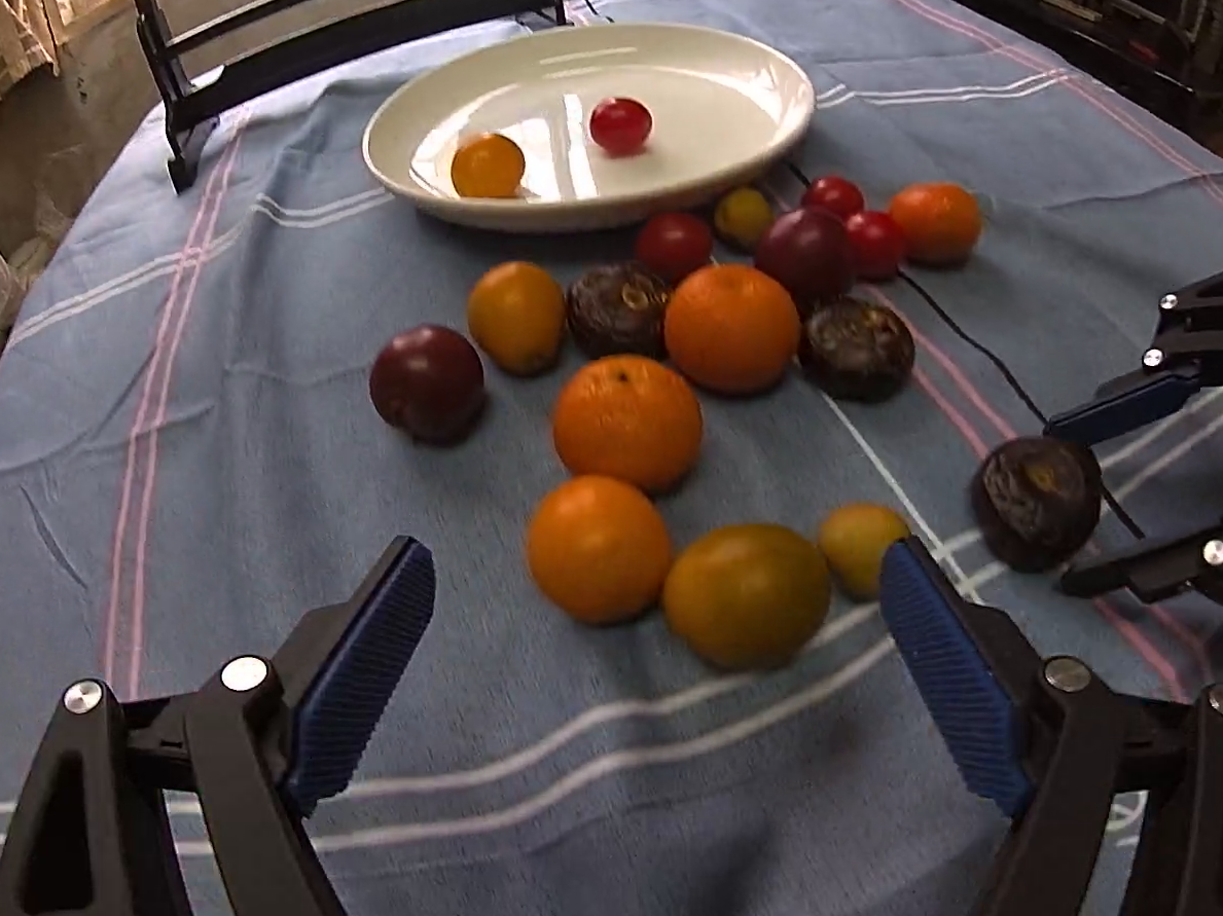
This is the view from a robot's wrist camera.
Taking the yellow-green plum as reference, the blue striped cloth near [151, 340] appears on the left side in the photo.
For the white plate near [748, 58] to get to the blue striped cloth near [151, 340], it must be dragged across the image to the left.
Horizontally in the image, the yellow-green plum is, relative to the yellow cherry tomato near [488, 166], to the right.
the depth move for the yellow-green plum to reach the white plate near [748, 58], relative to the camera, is farther
